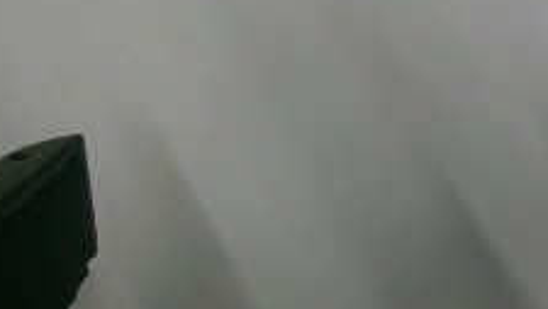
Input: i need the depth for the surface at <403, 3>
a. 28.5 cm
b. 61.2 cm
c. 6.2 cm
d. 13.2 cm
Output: d. 13.2 cm
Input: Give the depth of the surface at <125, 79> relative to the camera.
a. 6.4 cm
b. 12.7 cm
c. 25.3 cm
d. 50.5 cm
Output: b. 12.7 cm
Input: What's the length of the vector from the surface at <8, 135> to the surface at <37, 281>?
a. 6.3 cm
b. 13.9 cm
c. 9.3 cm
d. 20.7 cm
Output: a. 6.3 cm
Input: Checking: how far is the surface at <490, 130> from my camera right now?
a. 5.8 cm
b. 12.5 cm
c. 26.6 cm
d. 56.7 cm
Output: b. 12.5 cm
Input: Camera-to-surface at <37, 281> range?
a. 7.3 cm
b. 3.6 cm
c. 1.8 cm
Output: a. 7.3 cm
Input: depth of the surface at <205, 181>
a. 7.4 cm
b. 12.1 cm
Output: b. 12.1 cm
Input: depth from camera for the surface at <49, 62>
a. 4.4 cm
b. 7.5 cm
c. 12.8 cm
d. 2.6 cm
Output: c. 12.8 cm
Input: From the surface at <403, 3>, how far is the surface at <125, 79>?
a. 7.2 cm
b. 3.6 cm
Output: a. 7.2 cm
